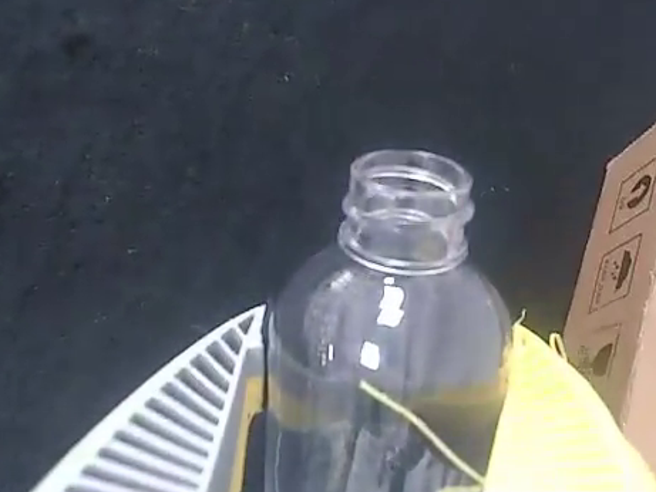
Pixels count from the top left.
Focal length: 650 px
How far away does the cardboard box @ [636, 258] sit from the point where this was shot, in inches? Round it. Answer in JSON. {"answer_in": 8}
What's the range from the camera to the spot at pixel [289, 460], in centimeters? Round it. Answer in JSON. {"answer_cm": 12}
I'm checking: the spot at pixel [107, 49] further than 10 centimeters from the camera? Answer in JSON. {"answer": true}
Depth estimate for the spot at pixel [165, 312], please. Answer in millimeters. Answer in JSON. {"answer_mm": 204}
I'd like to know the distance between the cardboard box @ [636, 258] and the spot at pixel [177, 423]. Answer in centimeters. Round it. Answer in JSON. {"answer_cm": 16}
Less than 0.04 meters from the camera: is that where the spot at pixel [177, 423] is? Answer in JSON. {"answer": false}
